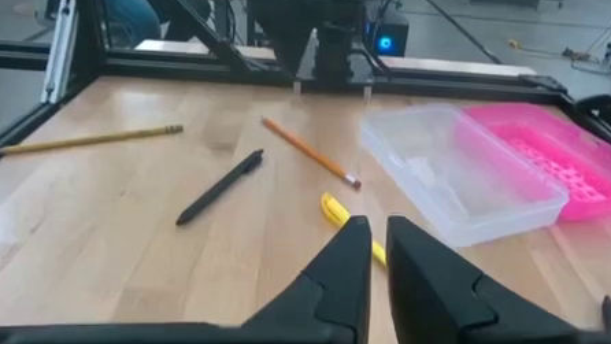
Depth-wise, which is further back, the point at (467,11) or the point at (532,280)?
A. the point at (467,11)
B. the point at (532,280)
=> A
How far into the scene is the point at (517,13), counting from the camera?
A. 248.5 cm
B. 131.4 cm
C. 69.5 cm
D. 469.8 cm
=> D
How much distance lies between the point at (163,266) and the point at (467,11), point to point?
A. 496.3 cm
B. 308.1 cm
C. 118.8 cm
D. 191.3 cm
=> A
